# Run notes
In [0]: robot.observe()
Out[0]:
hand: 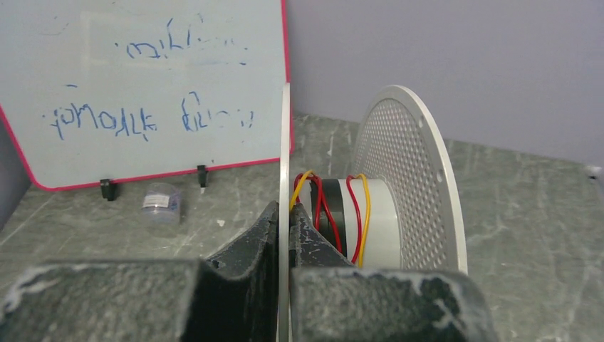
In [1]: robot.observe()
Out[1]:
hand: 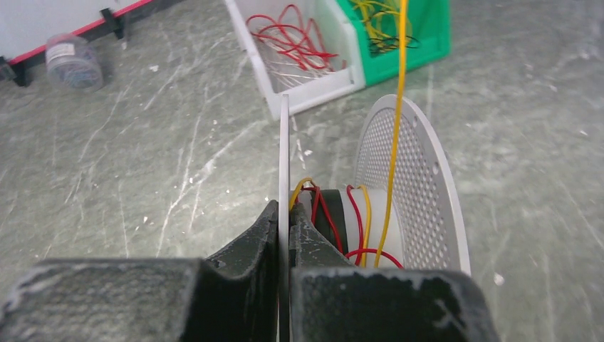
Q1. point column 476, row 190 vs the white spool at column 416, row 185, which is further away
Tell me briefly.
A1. point column 476, row 190

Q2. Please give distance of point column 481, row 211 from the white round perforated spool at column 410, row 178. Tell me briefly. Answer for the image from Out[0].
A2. Somewhere around 0.550 meters.

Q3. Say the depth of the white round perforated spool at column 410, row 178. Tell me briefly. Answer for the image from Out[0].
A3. Looks like 0.154 meters.

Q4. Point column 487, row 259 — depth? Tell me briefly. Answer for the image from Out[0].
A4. Roughly 0.559 meters from the viewpoint.

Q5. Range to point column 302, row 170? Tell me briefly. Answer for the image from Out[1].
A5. 0.369 meters, roughly.

